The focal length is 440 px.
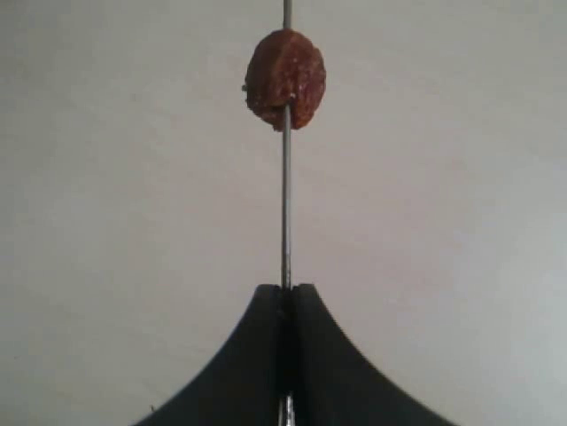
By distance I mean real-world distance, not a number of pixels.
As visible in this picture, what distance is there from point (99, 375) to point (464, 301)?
0.22m

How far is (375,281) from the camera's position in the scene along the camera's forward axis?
262 mm

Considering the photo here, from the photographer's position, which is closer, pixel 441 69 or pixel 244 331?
pixel 244 331

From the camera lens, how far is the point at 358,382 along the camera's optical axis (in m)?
0.07

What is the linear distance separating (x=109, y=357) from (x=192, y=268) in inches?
2.71

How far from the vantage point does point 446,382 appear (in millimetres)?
269

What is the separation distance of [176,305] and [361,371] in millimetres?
195

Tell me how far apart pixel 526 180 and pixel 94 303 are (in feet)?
0.86

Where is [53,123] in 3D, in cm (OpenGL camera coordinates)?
(-12.6, 3.9, -24.2)

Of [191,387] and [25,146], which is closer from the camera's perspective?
[191,387]

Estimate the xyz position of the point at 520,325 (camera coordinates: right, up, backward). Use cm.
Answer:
(14.6, -8.0, -27.1)

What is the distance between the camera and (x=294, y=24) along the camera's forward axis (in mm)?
249

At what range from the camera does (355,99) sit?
254 millimetres

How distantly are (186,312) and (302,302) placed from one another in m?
0.17

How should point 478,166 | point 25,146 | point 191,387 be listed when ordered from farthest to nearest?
point 478,166
point 25,146
point 191,387

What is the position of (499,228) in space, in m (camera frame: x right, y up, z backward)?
(0.131, -0.020, -0.266)

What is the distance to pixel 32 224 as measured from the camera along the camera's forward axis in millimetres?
244

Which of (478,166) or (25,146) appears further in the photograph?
(478,166)

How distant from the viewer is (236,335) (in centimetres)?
8.9

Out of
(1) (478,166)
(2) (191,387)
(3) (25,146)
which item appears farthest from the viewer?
(1) (478,166)

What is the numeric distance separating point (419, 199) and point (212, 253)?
12.7 centimetres

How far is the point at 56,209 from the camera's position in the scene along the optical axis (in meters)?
0.24

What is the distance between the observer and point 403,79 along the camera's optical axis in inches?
10.07
